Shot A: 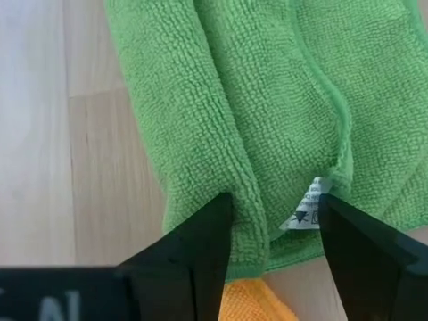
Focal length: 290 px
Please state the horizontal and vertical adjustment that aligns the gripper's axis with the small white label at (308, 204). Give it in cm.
Move 1.0cm right and 0.3cm up.
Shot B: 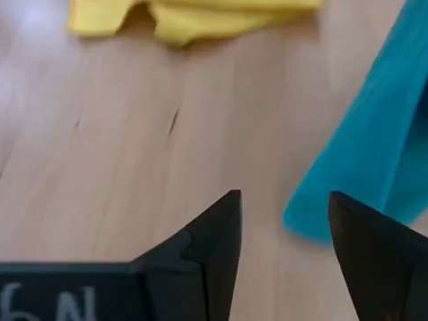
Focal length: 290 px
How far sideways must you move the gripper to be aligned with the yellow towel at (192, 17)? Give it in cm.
Best guess: 7.4cm left.
